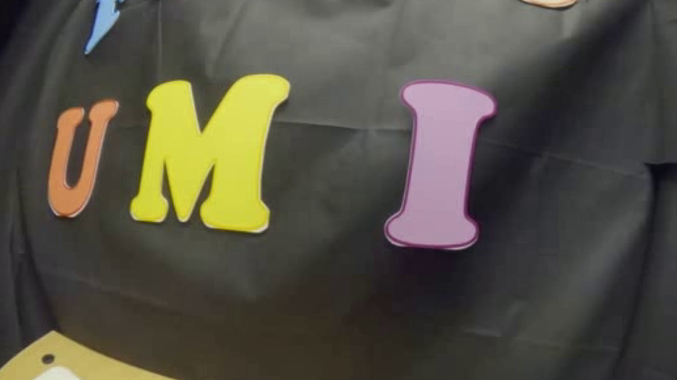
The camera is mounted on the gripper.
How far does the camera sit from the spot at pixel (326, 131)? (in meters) Approximately 0.731 m.
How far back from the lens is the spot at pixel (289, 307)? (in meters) Approximately 0.734 m.
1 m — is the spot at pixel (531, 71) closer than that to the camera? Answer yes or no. Yes.
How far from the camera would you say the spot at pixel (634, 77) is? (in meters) Approximately 0.723 m.
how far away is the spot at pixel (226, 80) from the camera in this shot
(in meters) Approximately 0.751 m.
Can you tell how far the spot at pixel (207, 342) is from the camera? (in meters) Approximately 0.755 m.
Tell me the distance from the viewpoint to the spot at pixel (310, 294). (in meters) Approximately 0.730 m.
